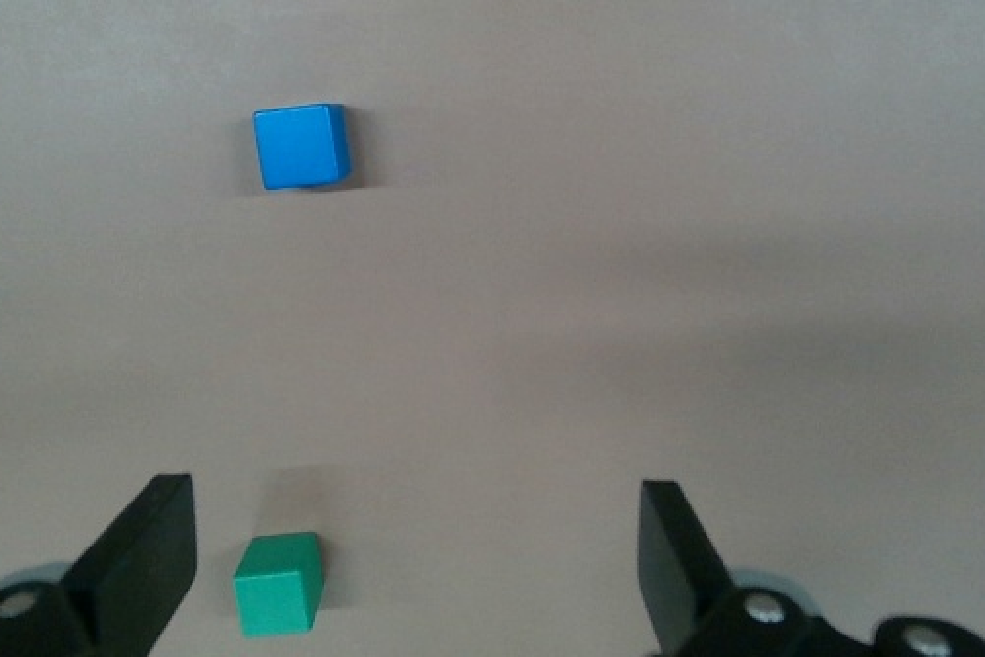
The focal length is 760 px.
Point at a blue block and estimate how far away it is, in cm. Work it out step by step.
Location: (303, 145)
Endpoints: (259, 151), (346, 141)
Size in pixels = sqrt((346 - 259)**2 + (151 - 141)**2) = 88 px
Real size ~ 5.5 cm
Distance from the camera = focal length * real size / size in pixels = 760 * 5.5 / 88 = 47.5 cm
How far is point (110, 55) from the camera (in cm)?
51.0
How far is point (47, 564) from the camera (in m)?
0.575
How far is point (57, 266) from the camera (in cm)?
53.5
